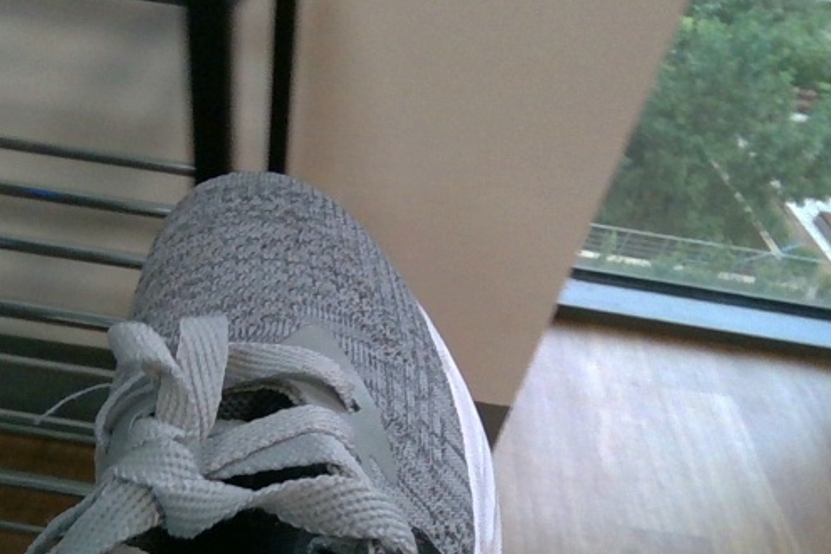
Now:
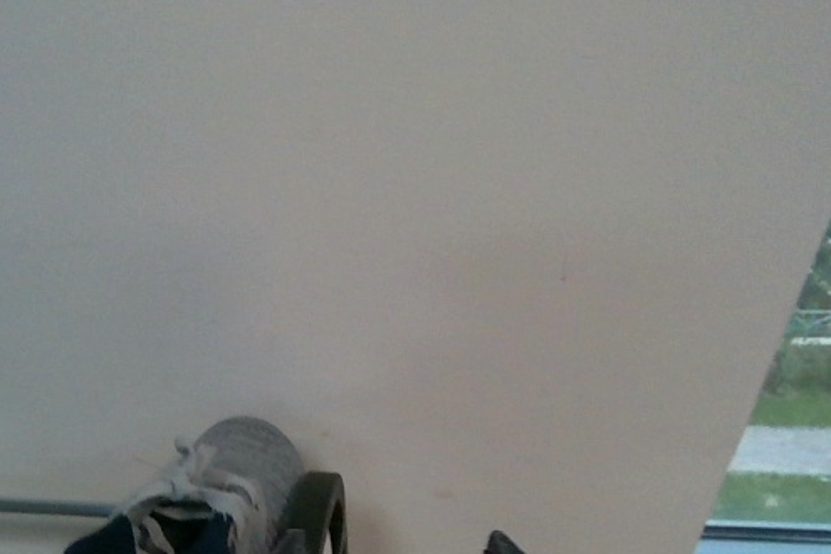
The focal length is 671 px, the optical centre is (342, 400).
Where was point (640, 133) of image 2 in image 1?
out of view
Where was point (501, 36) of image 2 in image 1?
out of view
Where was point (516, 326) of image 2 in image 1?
[475, 122]
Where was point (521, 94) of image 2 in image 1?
out of view
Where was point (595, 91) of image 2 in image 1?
out of view
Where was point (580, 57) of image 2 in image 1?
out of view
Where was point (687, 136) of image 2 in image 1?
out of view
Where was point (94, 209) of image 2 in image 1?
out of view
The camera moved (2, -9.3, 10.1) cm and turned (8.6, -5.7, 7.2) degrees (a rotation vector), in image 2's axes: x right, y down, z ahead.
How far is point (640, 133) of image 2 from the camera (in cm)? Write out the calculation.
Match in image 1: out of view, so can't triangulate
Estimated depth ≈ 30.7 cm
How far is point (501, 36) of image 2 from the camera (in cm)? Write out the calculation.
Match in image 1: out of view, so can't triangulate
Estimated depth ≈ 28.9 cm
